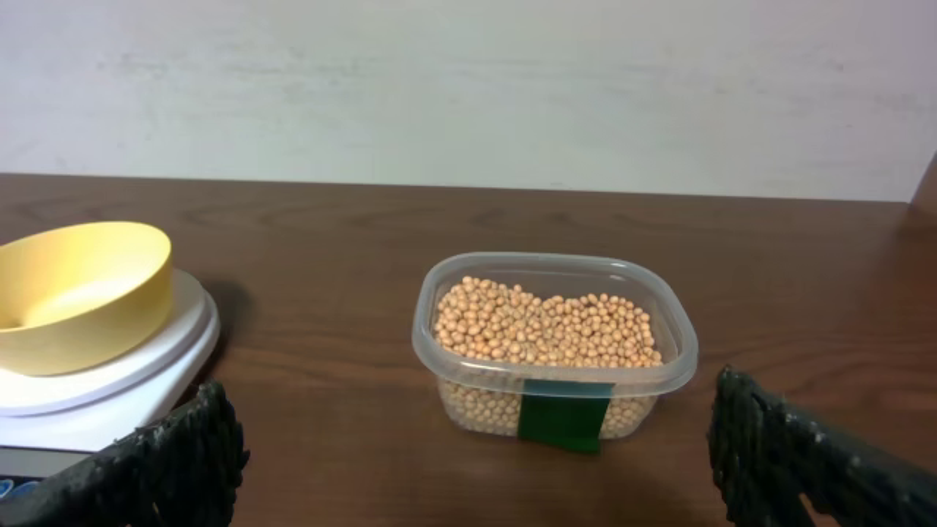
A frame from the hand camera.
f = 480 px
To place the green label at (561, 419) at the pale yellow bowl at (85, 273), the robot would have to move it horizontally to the left in the image.
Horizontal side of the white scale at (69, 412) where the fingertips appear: right
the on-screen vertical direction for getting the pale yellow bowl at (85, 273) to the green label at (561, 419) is down
